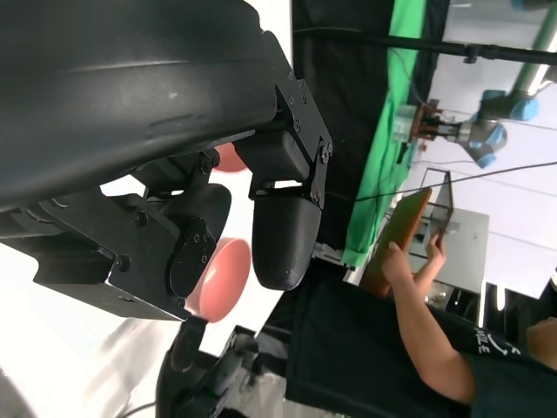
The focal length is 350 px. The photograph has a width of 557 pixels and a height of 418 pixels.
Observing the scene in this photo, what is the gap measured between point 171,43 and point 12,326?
1.013ft

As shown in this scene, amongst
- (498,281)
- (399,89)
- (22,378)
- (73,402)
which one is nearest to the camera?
(22,378)

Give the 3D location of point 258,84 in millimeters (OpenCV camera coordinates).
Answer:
(-6, -31, 85)

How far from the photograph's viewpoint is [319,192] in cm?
13.5

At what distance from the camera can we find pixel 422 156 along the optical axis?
194.4 cm

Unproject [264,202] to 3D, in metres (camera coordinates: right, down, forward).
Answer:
(-0.007, -0.002, 0.131)

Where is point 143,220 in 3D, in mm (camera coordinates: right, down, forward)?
(-35, 3, 87)

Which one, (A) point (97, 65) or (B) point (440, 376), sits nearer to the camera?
(A) point (97, 65)

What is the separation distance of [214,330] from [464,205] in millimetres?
1828

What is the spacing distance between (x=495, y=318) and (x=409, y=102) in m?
3.098

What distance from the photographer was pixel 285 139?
114 mm

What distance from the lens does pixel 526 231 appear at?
189.1 centimetres

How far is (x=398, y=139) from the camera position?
1.104 m

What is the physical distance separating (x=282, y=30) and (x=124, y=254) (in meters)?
0.529

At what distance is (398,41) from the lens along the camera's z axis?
769 millimetres

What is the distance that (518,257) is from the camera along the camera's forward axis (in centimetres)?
198.3

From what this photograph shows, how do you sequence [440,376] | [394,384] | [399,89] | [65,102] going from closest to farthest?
[65,102]
[440,376]
[394,384]
[399,89]

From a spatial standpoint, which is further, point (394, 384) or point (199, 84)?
point (394, 384)

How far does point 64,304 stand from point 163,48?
0.322 m

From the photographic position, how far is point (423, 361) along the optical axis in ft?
2.274

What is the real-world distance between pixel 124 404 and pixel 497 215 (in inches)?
81.21

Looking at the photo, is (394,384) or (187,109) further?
(394,384)

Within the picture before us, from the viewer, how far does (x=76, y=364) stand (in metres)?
0.336
